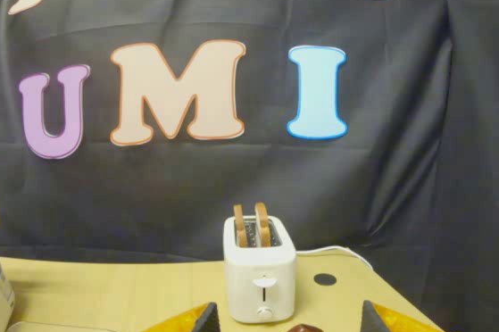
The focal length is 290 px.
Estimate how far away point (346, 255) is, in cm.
76.7
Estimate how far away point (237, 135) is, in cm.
76.6
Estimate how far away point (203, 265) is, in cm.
68.5
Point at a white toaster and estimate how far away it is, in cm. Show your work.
Location: (259, 265)
Edges: (225, 269), (295, 269)
Size in pixels = 295 - 225 = 70 px
Actual size: about 11.4 cm
Depth = focal length * actual size / size in pixels = 290 * 11.4 / 70 = 47.2 cm
